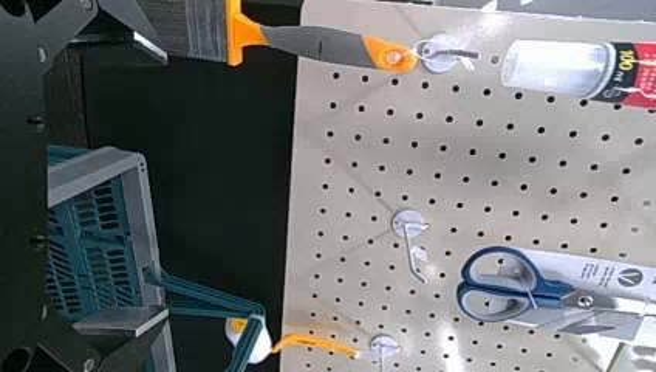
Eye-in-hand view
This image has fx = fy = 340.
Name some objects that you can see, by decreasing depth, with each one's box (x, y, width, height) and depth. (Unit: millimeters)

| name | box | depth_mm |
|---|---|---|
| white pegboard hook | [370, 335, 32, 37] | 427 |
| orange handled tool | [272, 333, 88, 25] | 420 |
| white pegboard hook | [391, 209, 39, 75] | 366 |
| white pegboard | [283, 2, 373, 370] | 357 |
| teal gray plastic basket | [45, 146, 97, 176] | 336 |
| white pegboard hook | [415, 33, 66, 41] | 302 |
| blue handled scissors | [456, 246, 200, 76] | 275 |
| orange gray paintbrush | [139, 0, 279, 71] | 254 |
| orange handled tool | [226, 0, 192, 73] | 247 |

